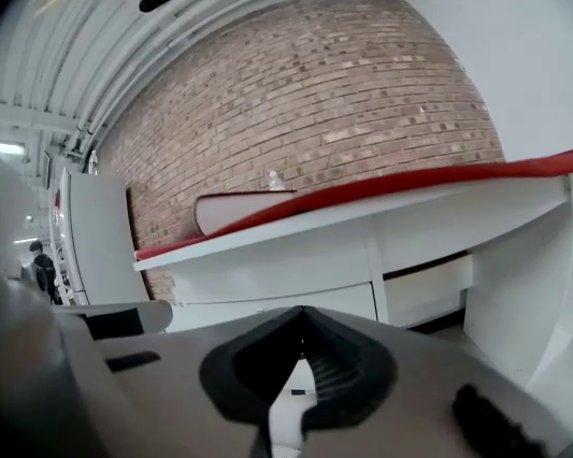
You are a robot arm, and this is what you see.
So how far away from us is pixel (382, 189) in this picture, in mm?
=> around 98 mm
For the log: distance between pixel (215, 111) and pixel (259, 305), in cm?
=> around 113 cm
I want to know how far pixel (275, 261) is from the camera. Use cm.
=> around 20 cm
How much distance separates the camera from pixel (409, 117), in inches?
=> around 22 in
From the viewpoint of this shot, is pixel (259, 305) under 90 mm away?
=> no
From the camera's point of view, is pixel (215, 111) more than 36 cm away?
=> yes
